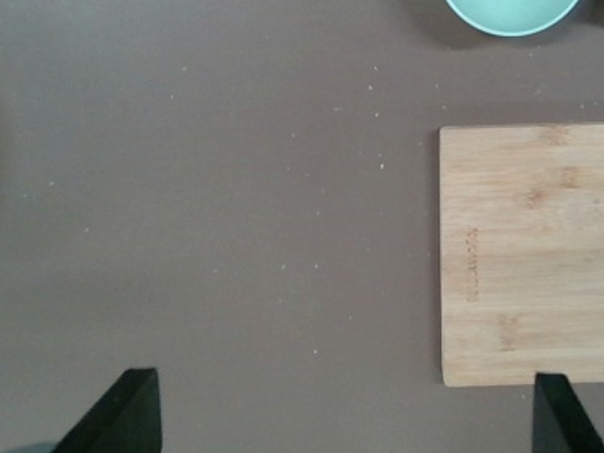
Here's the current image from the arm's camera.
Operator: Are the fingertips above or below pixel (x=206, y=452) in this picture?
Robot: above
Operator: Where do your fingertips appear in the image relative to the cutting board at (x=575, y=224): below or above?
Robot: below
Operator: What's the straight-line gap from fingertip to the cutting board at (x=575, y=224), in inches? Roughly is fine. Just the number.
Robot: 16
